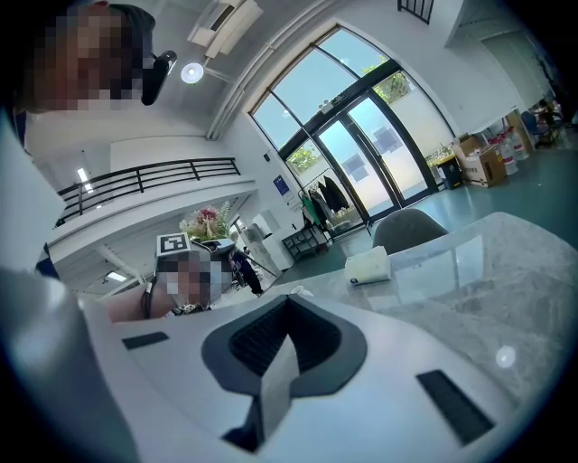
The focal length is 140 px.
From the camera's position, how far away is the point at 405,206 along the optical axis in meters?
2.29

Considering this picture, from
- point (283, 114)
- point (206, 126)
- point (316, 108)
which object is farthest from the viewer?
point (206, 126)

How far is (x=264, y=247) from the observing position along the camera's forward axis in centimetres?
396.6

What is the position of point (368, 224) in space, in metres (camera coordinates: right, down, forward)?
(1.656, -0.087, 2.615)

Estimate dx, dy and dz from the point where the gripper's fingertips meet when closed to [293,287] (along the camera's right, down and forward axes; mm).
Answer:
(34, 246, 560)

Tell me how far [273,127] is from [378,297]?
166.11 inches

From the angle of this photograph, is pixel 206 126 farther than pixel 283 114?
Yes

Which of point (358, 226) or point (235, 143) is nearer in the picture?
point (358, 226)

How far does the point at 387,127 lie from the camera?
1957 millimetres

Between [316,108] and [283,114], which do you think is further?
[283,114]

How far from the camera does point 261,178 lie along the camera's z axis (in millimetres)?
3649

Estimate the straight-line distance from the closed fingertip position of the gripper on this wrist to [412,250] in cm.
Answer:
47.5

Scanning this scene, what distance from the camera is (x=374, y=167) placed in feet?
7.91

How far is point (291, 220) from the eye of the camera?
360.2 cm

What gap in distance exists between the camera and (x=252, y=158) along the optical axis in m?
3.57

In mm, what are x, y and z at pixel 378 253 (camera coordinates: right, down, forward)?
(266, 73, 357)

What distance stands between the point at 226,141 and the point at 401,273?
17.110ft

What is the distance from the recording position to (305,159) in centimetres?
313.0

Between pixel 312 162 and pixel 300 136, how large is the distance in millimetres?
718

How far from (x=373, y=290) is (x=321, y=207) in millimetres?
2552

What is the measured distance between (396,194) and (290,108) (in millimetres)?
3241

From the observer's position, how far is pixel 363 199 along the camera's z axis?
277.7 centimetres

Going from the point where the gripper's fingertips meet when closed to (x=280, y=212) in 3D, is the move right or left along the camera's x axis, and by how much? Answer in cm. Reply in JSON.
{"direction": "left", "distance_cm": 22.3}

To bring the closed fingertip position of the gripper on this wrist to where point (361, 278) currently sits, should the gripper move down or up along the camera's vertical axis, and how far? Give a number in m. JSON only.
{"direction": "down", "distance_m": 0.091}

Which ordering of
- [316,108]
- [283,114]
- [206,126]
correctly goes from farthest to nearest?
[206,126] > [283,114] > [316,108]

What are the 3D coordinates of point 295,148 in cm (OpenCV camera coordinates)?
(17.5, -201.2, 313.3)

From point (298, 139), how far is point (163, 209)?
3243 mm
